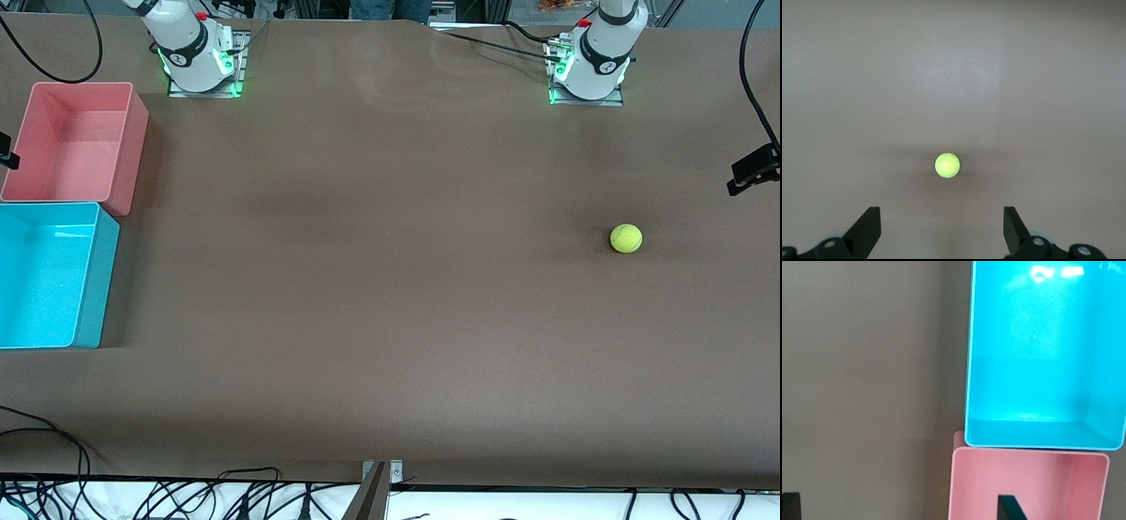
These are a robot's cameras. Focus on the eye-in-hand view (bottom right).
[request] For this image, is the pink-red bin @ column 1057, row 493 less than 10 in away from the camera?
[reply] no
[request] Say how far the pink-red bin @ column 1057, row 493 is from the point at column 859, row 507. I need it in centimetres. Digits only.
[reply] 37.6
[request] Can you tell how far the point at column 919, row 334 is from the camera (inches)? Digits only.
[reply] 22.2
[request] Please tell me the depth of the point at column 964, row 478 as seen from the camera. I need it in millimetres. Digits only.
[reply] 629
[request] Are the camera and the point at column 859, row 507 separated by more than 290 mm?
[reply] yes
